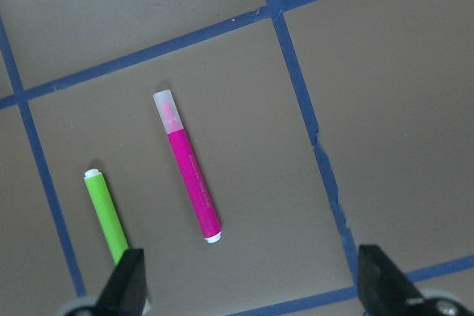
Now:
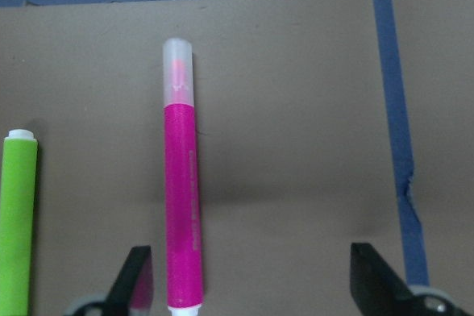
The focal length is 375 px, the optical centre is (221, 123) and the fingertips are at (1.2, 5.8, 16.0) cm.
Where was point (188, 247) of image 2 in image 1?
[204, 206]
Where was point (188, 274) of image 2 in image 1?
[209, 220]
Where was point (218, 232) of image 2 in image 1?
[220, 194]
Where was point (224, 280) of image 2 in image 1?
[230, 216]
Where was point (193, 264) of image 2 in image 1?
[210, 214]
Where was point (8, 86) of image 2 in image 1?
[70, 145]
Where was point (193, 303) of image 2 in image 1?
[217, 232]
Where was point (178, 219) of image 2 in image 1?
[195, 194]
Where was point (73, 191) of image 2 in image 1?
[133, 195]
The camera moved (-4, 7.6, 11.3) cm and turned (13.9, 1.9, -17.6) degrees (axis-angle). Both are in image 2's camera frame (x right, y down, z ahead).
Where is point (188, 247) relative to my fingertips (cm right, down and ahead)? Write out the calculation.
Same point in image 1: (204, 206)
Lens distortion: small
With the camera's turn undone = (204, 206) rotated by (-13.9, -1.9, 17.6) degrees = (148, 296)
Disparity in y = 296 - 247 = 49 px
Pixels from centre = 296 - 123 = 173 px
Depth = (focal length × move down - pixels from centre × move ahead) / disparity = (375 × 7.6 - 173 × 11.3) / 49 = (2850 - 1954.9) / 49 = 895.1 / 49 = 18.3 cm
Right of the camera = (x - centre x) × depth / focal length = (188 - 221) × 18.3 / 375 = -1.6 cm
Down from the camera = (y - centre y) × depth / focal length = (247 - 123) × 18.3 / 375 = 6.1 cm
Offset = (right, down, depth) - fingertips = (-1.6, 6.1, 18.3) - (1.2, 5.8, 16.0) = (-2.8, 0.3, 2.3) cm
Between the fingers? no
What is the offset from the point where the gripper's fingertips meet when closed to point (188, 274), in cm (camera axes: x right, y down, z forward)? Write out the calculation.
Same point in image 1: (209, 220)
Lens distortion: small
With the camera's turn undone = (209, 220) rotated by (-13.9, -1.9, 17.6) degrees = (148, 313)
Disparity in x = 148 - 188 = -40 px
Pixels from centre = 148 - 221 = -73 px
Depth = (focal length × move right - pixels from centre × move ahead) / disparity = (375 × (-4) - (-73) × 11.3) / (-40) = (-1500 - (-824.9)) / (-40) = -675.1 / (-40) = 16.9 cm
Right of the camera = (x - centre x) × depth / focal length = (188 - 221) × 16.9 / 375 = -1.5 cm
Down from the camera = (y - centre y) × depth / focal length = (274 - 123) × 16.9 / 375 = 6.8 cm
Offset = (right, down, depth) - fingertips = (-1.5, 6.8, 16.9) - (1.2, 5.8, 16.0) = (-2.7, 1.0, 0.9) cm
Between the fingers? maybe
